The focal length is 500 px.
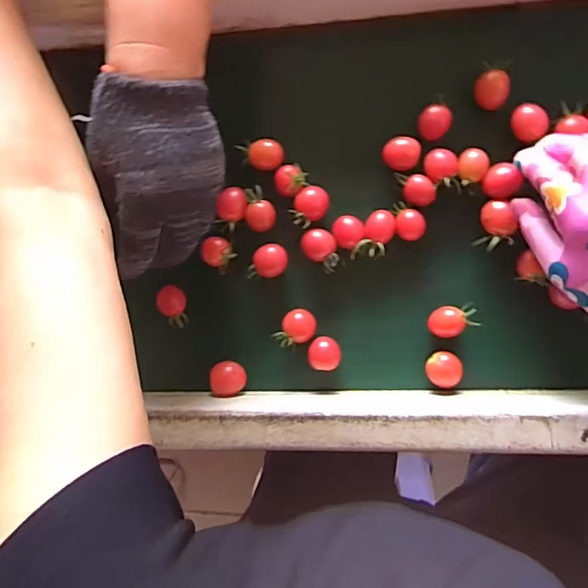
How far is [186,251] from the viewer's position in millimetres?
364

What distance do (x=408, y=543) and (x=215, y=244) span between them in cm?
26.5

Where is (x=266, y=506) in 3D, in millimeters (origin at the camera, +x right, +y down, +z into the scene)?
(-34, 266, 630)

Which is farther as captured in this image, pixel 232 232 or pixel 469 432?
pixel 232 232

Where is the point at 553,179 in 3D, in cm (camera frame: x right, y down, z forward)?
(16.9, -7.5, 32.8)

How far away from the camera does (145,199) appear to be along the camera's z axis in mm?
324

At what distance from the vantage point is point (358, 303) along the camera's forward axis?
441 mm

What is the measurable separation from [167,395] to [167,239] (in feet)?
0.46

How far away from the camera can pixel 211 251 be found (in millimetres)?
422

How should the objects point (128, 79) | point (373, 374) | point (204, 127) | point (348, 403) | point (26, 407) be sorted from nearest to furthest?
point (26, 407) < point (128, 79) < point (204, 127) < point (348, 403) < point (373, 374)

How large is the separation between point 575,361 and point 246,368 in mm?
272

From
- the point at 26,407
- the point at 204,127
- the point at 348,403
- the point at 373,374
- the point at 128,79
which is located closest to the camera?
the point at 26,407

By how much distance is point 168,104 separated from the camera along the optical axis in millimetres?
321

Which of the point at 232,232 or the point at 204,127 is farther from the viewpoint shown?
the point at 232,232

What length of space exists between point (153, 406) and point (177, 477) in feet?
2.19

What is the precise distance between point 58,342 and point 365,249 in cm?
24.5

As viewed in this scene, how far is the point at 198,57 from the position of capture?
343 millimetres

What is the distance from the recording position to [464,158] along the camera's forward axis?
39.2cm

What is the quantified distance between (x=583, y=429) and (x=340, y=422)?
6.73 inches

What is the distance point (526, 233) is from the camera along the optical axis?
0.36 meters

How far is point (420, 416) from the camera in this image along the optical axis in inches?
14.59

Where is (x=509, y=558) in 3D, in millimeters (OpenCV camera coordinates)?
(143, 175, 334)
